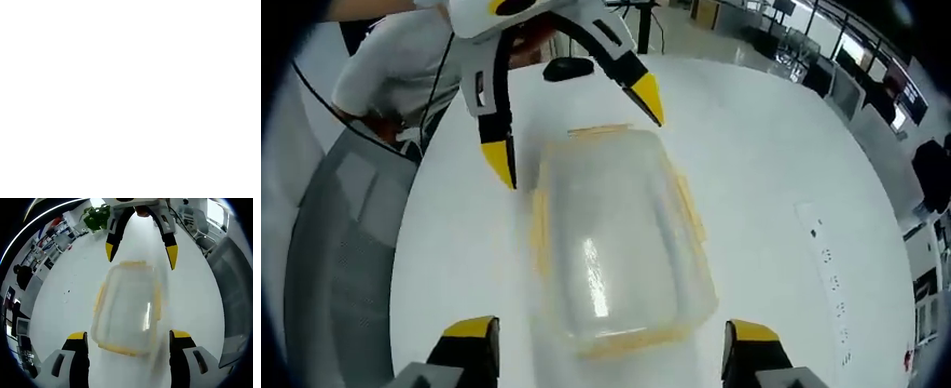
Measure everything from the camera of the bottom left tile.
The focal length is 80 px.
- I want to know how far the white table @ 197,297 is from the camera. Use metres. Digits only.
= 0.179
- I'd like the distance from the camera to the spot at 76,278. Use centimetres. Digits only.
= 31.9
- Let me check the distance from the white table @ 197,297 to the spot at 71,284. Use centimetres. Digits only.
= 47.2
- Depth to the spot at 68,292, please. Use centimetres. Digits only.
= 29.4
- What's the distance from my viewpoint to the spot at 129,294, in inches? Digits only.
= 9.0
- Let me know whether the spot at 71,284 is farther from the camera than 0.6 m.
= no
